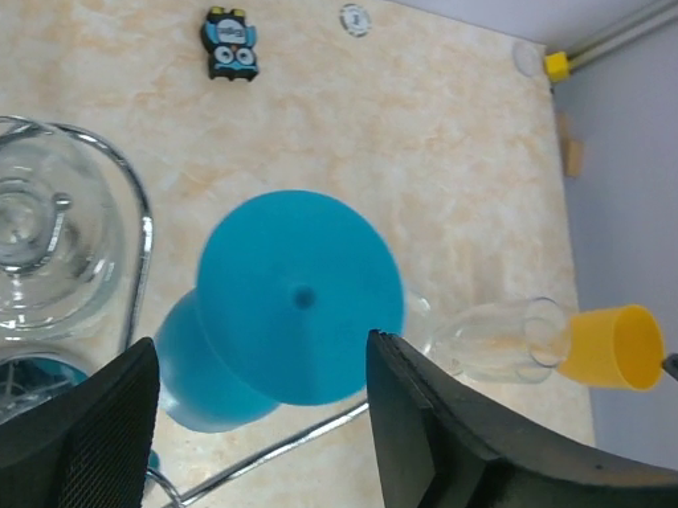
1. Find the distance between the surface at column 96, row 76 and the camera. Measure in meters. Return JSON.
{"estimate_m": 0.501}
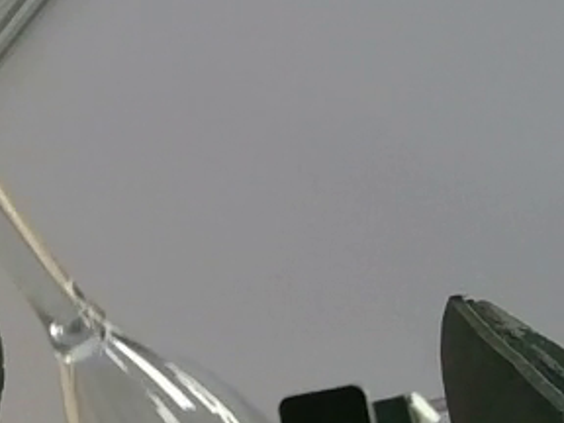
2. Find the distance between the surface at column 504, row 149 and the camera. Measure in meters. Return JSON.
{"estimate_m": 0.793}
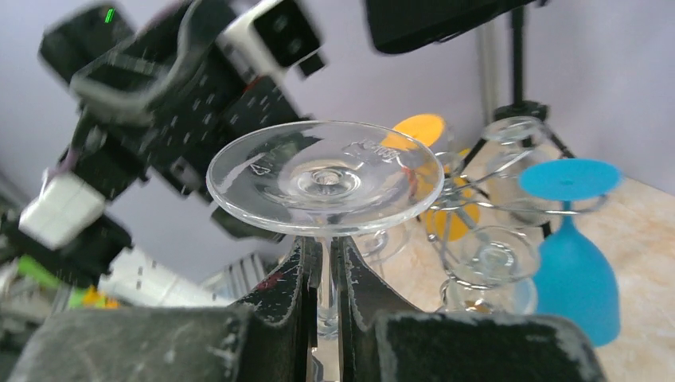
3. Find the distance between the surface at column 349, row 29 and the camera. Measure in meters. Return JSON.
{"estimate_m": 0.699}
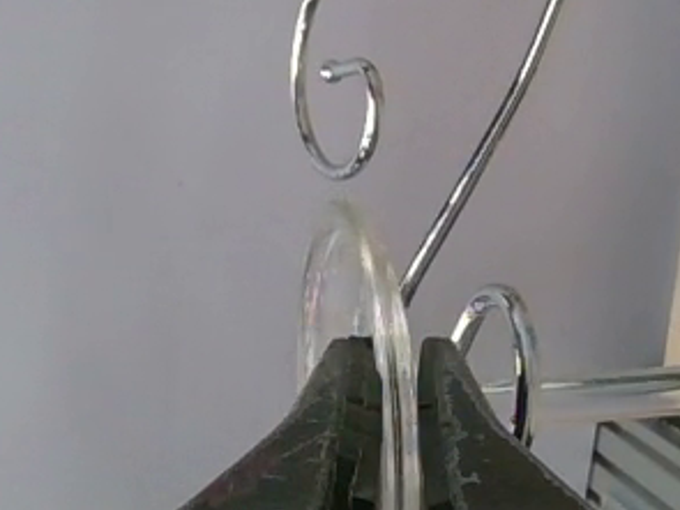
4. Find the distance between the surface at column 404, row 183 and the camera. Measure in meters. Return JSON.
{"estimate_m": 0.663}
